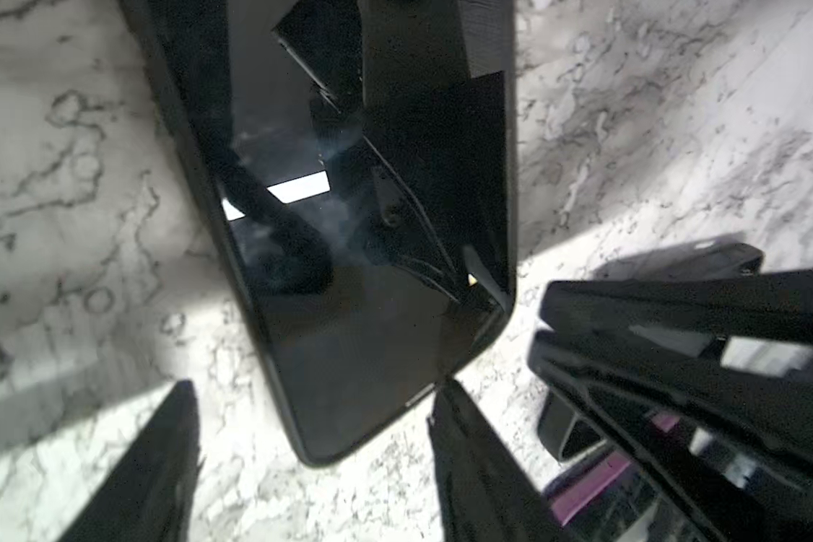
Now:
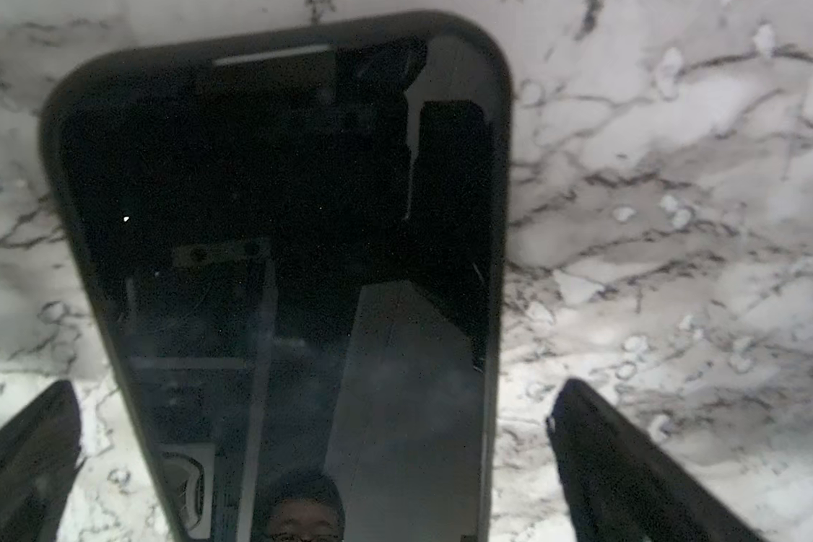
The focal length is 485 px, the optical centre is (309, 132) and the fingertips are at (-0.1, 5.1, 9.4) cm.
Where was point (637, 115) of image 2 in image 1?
out of view
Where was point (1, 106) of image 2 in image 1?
out of view
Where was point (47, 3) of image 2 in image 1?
out of view
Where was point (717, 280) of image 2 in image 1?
out of view
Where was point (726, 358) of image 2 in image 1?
[635, 47]
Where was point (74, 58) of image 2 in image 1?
out of view
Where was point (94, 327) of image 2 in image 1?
[123, 115]
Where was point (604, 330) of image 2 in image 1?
[562, 34]
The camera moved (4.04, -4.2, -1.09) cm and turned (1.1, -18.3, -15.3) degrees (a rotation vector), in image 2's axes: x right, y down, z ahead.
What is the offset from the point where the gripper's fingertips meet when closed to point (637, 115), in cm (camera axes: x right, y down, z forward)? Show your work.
Same point in image 1: out of view, so can't triangulate
Depth by eye ≈ 9.4 cm
Right of the camera = (x - centre x) * depth / focal length = (637 - 309) * 9.4 / 485 = 6.4 cm
Down from the camera = (y - centre y) * depth / focal length = (115 - 132) * 9.4 / 485 = -0.3 cm
From the fingertips = (right, down, depth) - fingertips = (6.4, -0.3, 9.4) - (-0.1, 5.1, 9.4) = (6.5, -5.4, 0.0) cm
Would closing now pinch that exact spot? no
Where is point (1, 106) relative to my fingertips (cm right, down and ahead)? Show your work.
Same point in image 1: out of view, so can't triangulate
Depth by eye ≈ 8.1 cm
Right of the camera = (x - centre x) * depth / focal length = (1 - 309) * 8.1 / 485 = -5.1 cm
Down from the camera = (y - centre y) * depth / focal length = (106 - 132) * 8.1 / 485 = -0.4 cm
From the fingertips = (right, down, depth) - fingertips = (-5.1, -0.4, 8.1) - (-0.1, 5.1, 9.4) = (-5.0, -5.5, -1.3) cm
Would closing now pinch that exact spot? no
